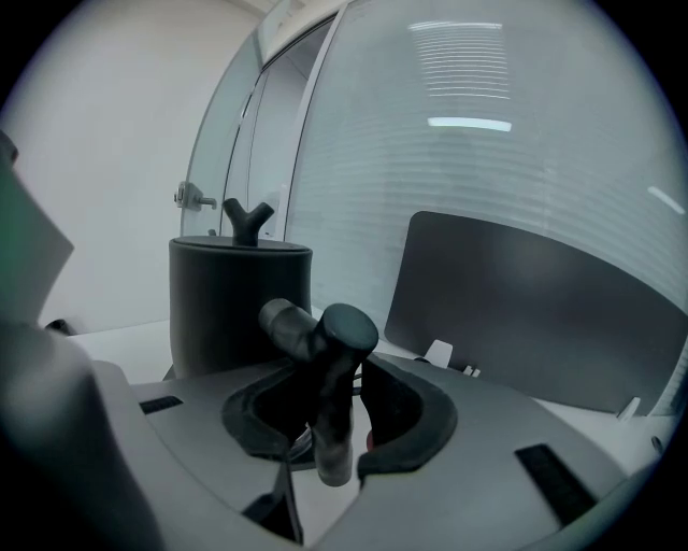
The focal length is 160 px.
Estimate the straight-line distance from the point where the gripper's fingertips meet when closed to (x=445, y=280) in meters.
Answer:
0.211

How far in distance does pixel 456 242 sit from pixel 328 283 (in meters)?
0.303

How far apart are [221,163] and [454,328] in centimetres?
174.8

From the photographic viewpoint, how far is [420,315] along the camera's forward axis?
257 mm

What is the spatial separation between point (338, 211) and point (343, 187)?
0.196 ft

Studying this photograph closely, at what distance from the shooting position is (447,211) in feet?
0.825

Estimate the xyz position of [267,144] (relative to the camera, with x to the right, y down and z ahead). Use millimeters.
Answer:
(-667, -1124, 1128)

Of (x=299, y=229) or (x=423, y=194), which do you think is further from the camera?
(x=299, y=229)

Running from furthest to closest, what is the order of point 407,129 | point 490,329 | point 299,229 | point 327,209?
point 299,229 > point 327,209 > point 407,129 > point 490,329

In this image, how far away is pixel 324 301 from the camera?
43.8 cm

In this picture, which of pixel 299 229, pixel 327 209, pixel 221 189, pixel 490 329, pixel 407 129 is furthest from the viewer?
pixel 221 189

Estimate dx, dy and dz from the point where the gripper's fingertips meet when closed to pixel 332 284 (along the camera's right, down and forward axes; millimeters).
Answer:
(-20, -23, 307)

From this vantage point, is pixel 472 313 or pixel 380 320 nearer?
pixel 472 313

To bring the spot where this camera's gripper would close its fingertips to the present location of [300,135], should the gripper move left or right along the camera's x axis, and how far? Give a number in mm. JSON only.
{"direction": "left", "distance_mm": 131}

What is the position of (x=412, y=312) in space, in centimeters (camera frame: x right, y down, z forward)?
(12.0, 6.9, 26.6)

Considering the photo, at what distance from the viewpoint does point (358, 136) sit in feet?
1.077

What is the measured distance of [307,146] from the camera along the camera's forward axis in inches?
16.53

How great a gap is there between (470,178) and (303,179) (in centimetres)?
42.2

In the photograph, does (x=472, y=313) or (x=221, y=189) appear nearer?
(x=472, y=313)

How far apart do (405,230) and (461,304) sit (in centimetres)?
16.6

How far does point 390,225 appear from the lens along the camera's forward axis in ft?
1.035

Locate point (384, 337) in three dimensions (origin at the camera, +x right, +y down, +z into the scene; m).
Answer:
(0.089, 0.140, 0.334)

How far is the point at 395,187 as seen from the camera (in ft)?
0.986

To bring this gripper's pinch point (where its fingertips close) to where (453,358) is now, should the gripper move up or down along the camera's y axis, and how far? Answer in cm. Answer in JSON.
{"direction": "down", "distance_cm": 9.2}

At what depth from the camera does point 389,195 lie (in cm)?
30.9

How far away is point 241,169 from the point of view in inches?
43.32

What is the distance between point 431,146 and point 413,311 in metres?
0.317
